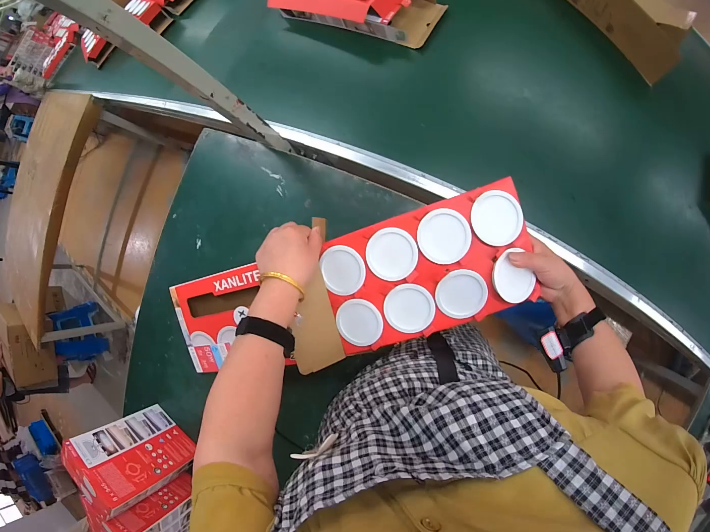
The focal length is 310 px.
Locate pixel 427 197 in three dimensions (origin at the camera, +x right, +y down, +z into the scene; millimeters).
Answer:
(130, -120, 529)

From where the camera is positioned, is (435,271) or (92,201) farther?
(92,201)

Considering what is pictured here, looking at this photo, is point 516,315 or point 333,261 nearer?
point 333,261

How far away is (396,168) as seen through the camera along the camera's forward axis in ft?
1.806

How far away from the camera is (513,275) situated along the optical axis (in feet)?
1.245

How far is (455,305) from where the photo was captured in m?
0.411

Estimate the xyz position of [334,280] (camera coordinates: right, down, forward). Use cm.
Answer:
(-3.0, 2.2, 45.4)

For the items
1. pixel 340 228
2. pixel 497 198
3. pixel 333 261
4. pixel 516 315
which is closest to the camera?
pixel 497 198

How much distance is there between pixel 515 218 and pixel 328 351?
32.9 centimetres

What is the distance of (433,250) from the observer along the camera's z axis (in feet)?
1.336

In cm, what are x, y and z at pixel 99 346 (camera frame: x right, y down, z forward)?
(-181.3, 59.4, 160.2)

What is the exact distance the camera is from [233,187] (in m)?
0.593

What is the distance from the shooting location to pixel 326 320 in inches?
17.94

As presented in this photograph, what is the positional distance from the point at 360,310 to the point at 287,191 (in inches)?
10.66

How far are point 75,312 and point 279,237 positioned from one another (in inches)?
89.80

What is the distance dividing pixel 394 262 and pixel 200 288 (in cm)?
34.2

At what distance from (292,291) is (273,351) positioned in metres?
0.081

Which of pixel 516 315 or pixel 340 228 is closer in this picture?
pixel 340 228

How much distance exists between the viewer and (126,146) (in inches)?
59.25

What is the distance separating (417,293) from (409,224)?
0.096 m

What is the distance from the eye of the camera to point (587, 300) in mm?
339

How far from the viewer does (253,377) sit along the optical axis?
28.3cm

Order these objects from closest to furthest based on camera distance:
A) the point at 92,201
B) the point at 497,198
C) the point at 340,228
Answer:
the point at 497,198 < the point at 340,228 < the point at 92,201
